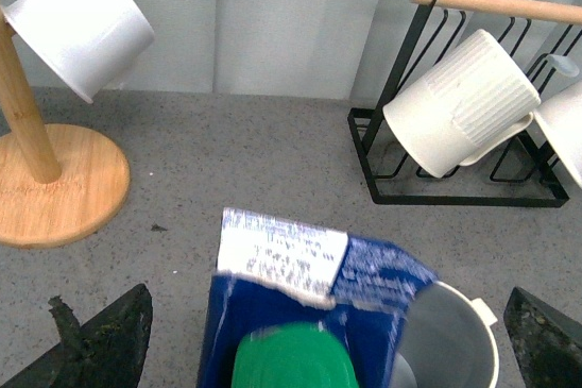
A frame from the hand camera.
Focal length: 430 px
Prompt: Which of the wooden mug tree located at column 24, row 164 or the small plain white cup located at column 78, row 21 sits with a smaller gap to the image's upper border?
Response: the small plain white cup

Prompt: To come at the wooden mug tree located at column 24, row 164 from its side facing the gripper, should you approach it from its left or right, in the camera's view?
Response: right

